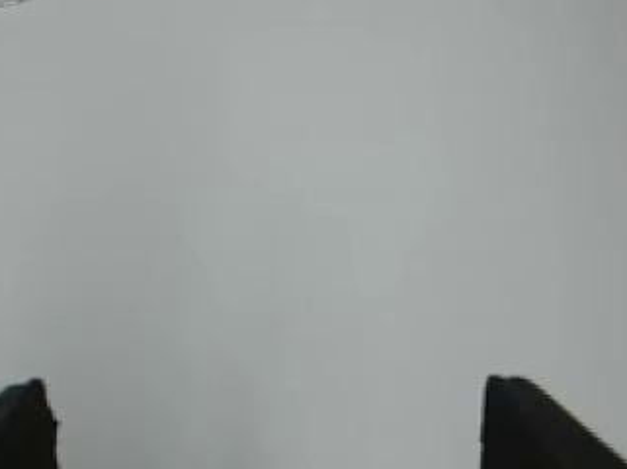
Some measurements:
Prompt: Which is nearer to the camera, would you say: point x=2, y=122 or point x=596, y=411?
Response: The nearer one is point x=596, y=411.

Prompt: Is point x=508, y=368 nearer than 20 cm to the camera or not?
Response: No

Prompt: Depth of point x=178, y=272 from the viewer?
Response: Roughly 39.4 cm from the viewpoint.

Prompt: Estimate the distance that separates point x=508, y=368 and point x=2, y=122.
Response: Straight line: 24.9 cm.

Prompt: Determine whether point x=22, y=344 is located at a distance greater than 60 cm from the camera.
Response: No

Prompt: What is the depth value of point x=370, y=176?
Response: About 42.8 cm from the camera.

Prompt: How far away from the viewer does point x=133, y=329 sit?
Response: Somewhere near 37.8 cm.

Prompt: Between point x=596, y=411 and point x=22, y=344, how far is it?
Response: Approximately 22.2 cm.

